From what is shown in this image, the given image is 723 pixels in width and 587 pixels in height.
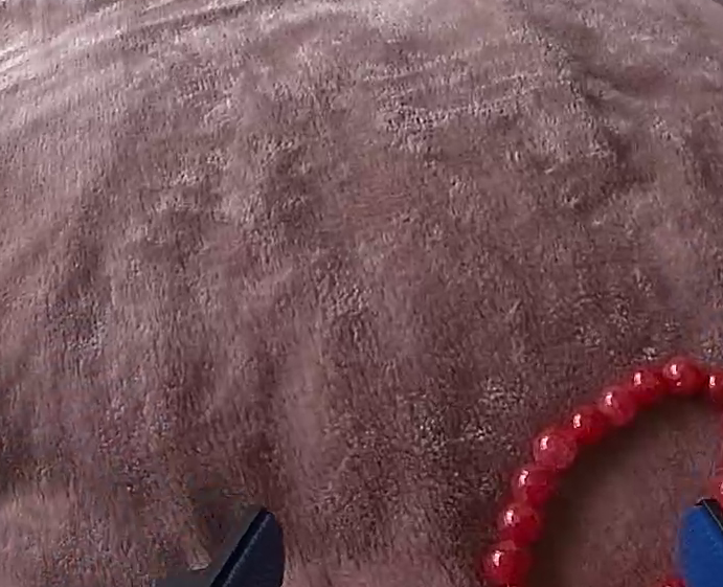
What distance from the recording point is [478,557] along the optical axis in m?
0.125

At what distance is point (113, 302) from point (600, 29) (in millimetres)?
200

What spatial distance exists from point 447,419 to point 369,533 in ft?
0.103

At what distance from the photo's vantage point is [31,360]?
163mm

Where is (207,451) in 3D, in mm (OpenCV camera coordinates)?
(-37, 36, 145)

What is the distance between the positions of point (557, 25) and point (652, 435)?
16.5 cm

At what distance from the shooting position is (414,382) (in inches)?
5.88

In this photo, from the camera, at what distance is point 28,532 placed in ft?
0.450

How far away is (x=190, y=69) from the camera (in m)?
0.229

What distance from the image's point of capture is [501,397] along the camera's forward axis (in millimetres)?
145

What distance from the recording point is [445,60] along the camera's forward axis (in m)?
0.217

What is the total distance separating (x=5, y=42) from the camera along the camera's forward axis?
275 mm

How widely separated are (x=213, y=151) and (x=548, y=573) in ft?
0.515

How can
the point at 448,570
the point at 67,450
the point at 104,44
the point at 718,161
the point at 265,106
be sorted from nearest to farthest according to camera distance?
the point at 448,570
the point at 67,450
the point at 718,161
the point at 265,106
the point at 104,44

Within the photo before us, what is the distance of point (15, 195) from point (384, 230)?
133mm

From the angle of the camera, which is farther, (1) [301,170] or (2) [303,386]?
(1) [301,170]

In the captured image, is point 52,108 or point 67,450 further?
point 52,108

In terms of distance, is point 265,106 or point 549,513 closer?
point 549,513

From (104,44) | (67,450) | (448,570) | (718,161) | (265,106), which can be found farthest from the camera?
(104,44)

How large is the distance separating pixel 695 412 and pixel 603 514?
0.115 ft

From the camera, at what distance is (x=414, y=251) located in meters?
0.169

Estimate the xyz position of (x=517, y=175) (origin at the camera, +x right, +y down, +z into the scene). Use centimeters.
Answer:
(4.4, -3.5, 18.1)

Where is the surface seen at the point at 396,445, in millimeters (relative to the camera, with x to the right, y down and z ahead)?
(7, 34, 141)
